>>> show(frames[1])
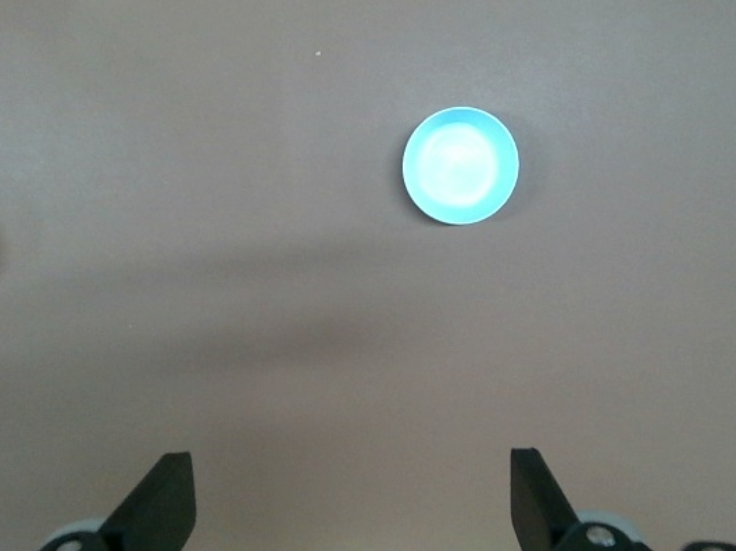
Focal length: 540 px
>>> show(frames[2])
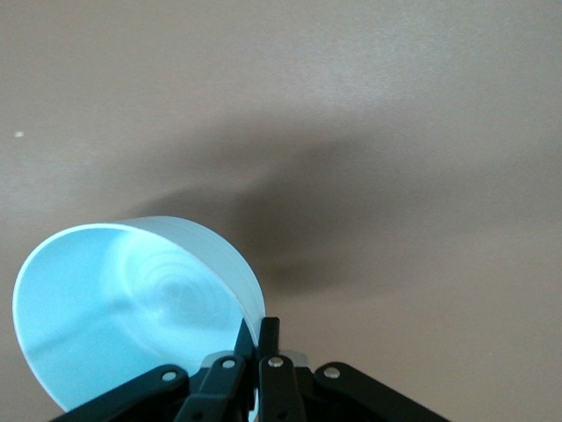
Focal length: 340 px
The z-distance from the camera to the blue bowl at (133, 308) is 8 inches.
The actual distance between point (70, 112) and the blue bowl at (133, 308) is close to 6 inches.
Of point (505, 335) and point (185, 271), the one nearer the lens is point (185, 271).
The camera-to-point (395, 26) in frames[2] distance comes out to 8 inches.
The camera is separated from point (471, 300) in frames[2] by 10 inches.
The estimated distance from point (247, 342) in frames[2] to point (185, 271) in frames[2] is 3 inches.
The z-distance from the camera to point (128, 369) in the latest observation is 8 inches.
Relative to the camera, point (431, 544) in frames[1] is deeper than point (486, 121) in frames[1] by 5 inches.
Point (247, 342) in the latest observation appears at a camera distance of 5 inches.
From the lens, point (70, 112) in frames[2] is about 10 inches away.
